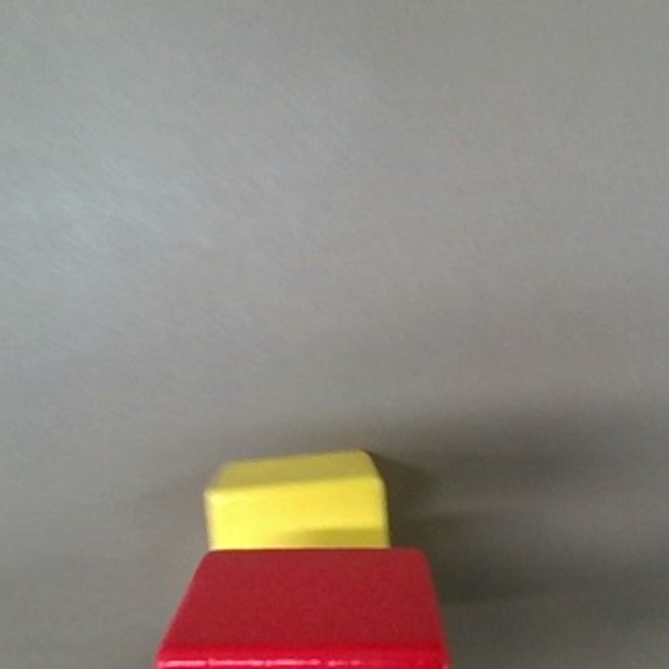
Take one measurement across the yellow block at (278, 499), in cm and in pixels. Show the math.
Real span ≈ 5.3 cm
Edges: (205, 501), (385, 498)
Span in the image = √((385 - 205)² + (501 - 498)²) = 180 px
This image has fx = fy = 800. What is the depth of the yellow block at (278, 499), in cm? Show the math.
Depth = focal length × real span / span in the image = 800 × 5.3 / 180 = 23.6 cm
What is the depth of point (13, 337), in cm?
26.9
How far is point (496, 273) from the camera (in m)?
0.28
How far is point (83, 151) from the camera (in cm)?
26.2
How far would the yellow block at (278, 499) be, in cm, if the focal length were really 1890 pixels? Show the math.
Depth = focal length × real span / span in the image = 1890 × 5.3 / 180 = 55.6 cm
